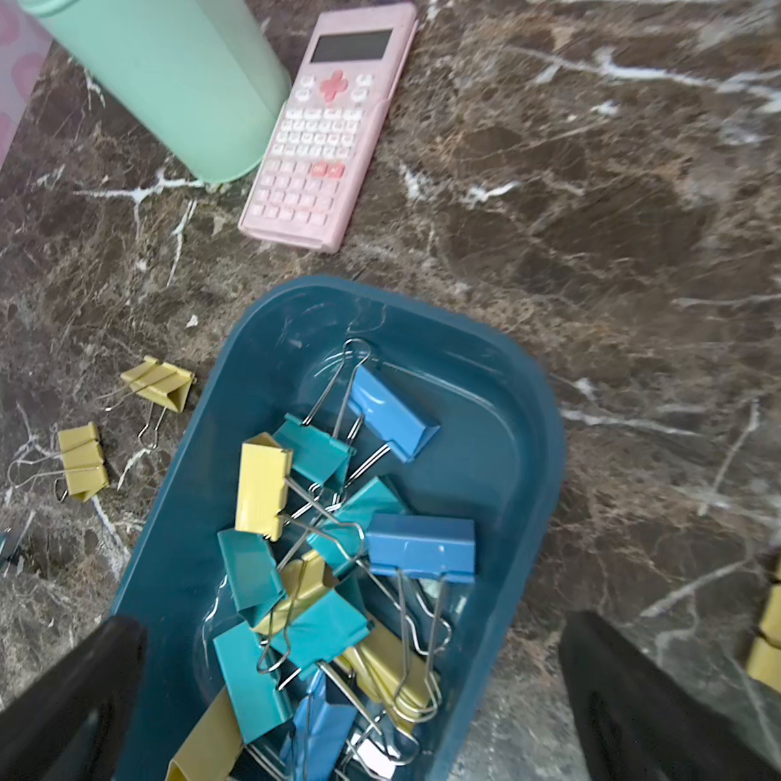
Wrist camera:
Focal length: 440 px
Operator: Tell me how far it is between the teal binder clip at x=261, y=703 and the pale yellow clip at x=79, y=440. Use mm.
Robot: ~226 mm
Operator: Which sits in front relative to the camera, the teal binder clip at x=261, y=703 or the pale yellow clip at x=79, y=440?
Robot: The teal binder clip
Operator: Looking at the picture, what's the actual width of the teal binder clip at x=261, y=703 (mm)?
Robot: ~27 mm
